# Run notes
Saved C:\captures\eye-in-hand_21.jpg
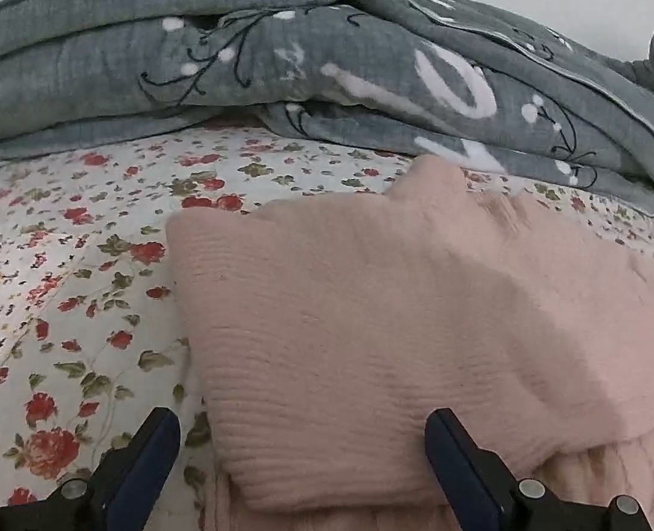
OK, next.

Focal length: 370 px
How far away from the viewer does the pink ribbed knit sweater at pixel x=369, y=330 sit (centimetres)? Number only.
13.5
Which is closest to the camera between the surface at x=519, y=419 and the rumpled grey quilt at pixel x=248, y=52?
surface at x=519, y=419
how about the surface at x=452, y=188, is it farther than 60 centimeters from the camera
No
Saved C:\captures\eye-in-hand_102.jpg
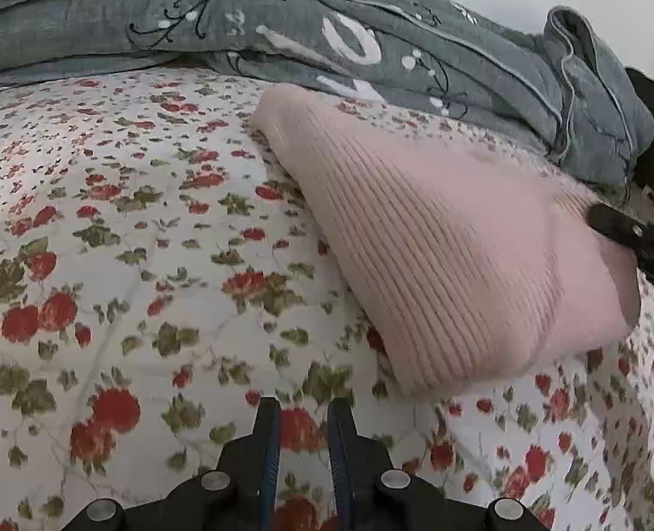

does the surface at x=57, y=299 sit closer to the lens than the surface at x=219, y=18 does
Yes
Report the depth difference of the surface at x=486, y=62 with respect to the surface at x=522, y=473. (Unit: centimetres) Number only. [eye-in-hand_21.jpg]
23.1
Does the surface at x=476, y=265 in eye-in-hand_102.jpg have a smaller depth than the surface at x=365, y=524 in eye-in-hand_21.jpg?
No
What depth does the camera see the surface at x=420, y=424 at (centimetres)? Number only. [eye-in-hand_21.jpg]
10.7
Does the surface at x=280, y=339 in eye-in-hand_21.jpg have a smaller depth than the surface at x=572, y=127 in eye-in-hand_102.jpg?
Yes
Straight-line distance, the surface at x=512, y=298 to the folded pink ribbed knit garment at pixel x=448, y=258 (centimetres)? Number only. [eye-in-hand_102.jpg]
3.1
